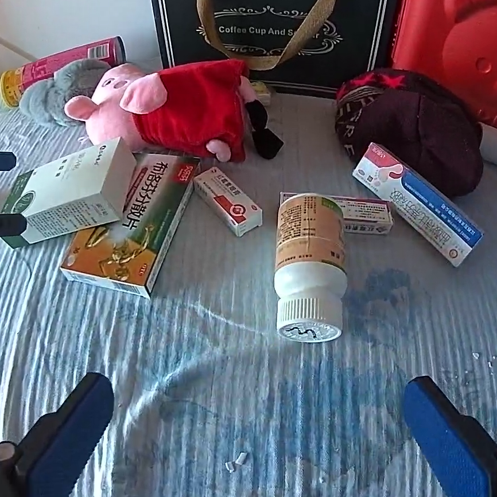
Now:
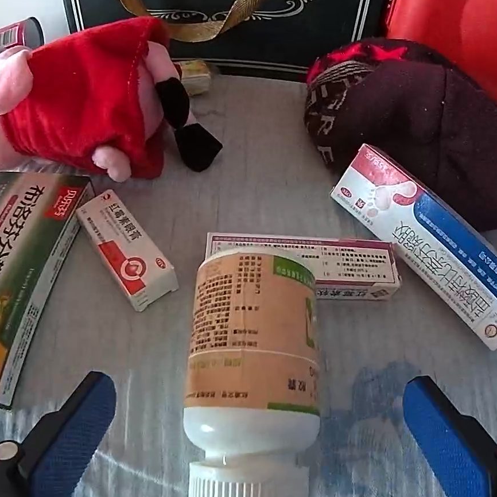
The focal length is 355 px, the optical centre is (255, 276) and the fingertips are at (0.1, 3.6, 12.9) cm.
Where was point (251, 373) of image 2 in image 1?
[313, 248]
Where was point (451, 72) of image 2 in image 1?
[425, 98]
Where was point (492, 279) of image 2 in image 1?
[450, 221]
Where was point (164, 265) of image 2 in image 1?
[256, 208]
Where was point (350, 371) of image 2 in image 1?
[365, 272]
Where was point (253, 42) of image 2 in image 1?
[298, 69]
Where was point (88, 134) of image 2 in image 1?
[207, 131]
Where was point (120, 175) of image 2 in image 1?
[225, 158]
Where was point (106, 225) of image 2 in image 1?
[216, 186]
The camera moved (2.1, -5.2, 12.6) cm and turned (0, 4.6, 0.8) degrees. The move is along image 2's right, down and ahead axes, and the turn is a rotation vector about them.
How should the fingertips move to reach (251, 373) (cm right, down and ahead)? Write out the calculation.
Match in image 1: (313, 248)
Lens distortion: small
Without the rotation = (313, 248) rotated by (0, -4.6, -0.8) degrees = (284, 248)
Parallax in y = 248 - 373 = -125 px
Pixels from centre = 248 - 276 = -28 px
Depth = (focal length * move down - pixels from centre * move ahead) / parallax = (355 * (-5.2) - (-28) * 12.6) / (-125) = (-1846 - (-352.8)) / (-125) = -1493.2 / (-125) = 11.9 cm
Right of the camera = (x - centre x) * depth / focal length = (251 - 255) * 11.9 / 355 = -0.1 cm
Down from the camera = (y - centre y) * depth / focal length = (373 - 276) * 11.9 / 355 = 3.3 cm
Offset = (right, down, depth) - fingertips = (-0.1, 3.3, 11.9) - (0.1, 3.6, 12.9) = (-0.2, -0.3, -1.0) cm
Between the fingers? yes
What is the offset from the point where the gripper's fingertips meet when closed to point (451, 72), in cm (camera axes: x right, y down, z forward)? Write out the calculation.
Match in image 1: (425, 98)
Lens distortion: large, but it mostly cancels out here
Without the rotation = (425, 98) rotated by (0, -4.6, -0.8) degrees = (389, 102)
Parallax in x = 389 - 451 = -62 px
Pixels from centre = 389 - 255 = 134 px
Depth = (focal length * move right - pixels from centre * move ahead) / parallax = (355 * 2.1 - 134 * 12.6) / (-62) = (745.5 - 1688.4) / (-62) = -942.9 / (-62) = 15.2 cm
Right of the camera ≈ 11.1 cm
Down from the camera ≈ -11.5 cm
Offset = (right, down, depth) - fingertips = (11.1, -11.5, 15.2) - (0.1, 3.6, 12.9) = (11.0, -15.1, 2.3) cm
Between the fingers? no
